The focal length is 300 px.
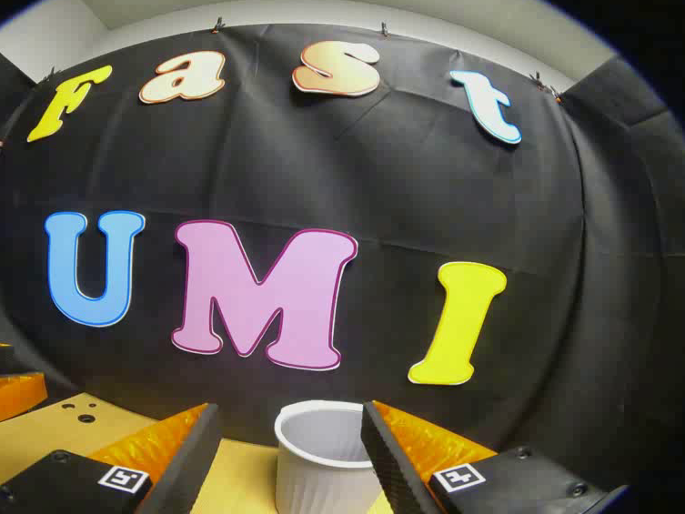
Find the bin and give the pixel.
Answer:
(321,473)

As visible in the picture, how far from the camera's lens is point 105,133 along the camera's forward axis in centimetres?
42.6

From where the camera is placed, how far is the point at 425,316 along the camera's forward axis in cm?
50.9

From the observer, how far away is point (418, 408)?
0.518m

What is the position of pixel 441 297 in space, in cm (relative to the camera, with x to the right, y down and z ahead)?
(18.4, 8.1, 50.8)

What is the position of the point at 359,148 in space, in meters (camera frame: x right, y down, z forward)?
(0.037, -0.217, 0.483)

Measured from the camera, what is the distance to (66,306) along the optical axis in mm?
426

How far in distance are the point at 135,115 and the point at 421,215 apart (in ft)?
2.054

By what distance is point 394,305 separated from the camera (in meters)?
0.504

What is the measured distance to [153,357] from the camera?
1.528ft

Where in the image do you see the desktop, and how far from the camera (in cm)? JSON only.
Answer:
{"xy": [71, 428], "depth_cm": 31.1}

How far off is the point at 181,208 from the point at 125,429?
57.6 centimetres

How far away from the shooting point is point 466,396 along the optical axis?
1.713 ft

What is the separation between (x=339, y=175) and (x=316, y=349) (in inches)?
13.82

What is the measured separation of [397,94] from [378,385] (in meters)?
0.639

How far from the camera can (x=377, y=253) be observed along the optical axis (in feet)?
1.625
